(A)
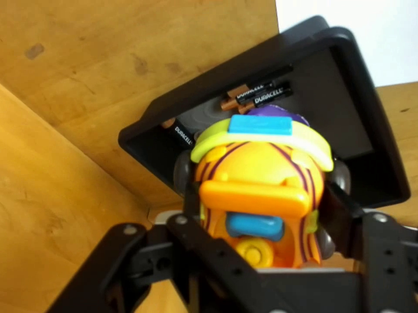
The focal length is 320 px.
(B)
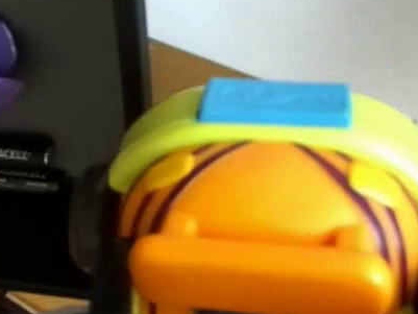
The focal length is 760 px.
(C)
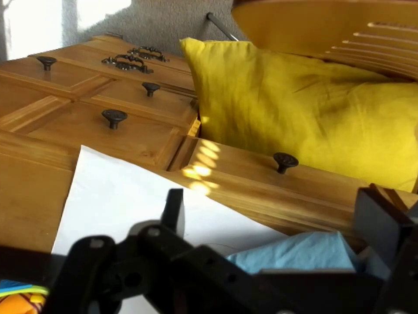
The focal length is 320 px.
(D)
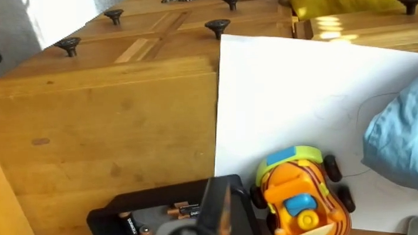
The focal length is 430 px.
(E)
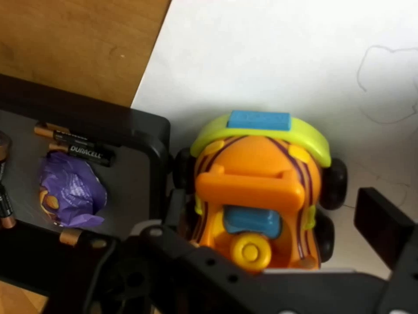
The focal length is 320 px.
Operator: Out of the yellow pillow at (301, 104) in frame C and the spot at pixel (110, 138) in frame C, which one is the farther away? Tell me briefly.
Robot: Farther: the yellow pillow at (301, 104) in frame C
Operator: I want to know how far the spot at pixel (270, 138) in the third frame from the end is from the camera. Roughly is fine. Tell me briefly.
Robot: Around 50 cm.
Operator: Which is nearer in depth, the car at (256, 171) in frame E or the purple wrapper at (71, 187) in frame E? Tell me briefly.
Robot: The car is the nearer one.
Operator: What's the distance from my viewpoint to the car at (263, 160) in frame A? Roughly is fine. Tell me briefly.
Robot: 15 cm from the camera.
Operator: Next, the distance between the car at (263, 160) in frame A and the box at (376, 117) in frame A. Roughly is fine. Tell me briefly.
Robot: It's about 10 cm.
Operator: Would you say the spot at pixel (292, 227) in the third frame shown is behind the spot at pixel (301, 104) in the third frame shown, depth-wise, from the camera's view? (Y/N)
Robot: N.
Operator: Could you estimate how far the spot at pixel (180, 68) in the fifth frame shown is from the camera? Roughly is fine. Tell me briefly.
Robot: Looks like 18 cm.
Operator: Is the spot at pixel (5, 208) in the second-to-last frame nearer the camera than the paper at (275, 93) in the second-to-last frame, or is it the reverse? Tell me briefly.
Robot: The paper at (275, 93) in the second-to-last frame, I think.
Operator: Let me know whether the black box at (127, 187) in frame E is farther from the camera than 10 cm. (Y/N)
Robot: Y.
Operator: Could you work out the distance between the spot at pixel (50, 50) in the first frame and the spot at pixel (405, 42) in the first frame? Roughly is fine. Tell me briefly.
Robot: Roughly 25 cm in a straight line.
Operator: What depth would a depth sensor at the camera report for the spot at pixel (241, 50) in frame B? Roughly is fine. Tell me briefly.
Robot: Close to 25 cm.
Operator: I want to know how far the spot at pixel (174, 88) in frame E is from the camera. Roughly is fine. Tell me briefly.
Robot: I'd estimate 19 cm.
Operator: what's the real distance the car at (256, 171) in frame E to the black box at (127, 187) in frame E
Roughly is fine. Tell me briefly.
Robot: roughly 12 cm
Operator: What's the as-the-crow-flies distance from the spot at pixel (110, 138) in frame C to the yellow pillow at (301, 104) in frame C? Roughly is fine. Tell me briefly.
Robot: ~29 cm
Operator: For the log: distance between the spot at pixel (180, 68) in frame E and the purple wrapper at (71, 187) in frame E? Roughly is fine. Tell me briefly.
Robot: The distance is about 11 cm.
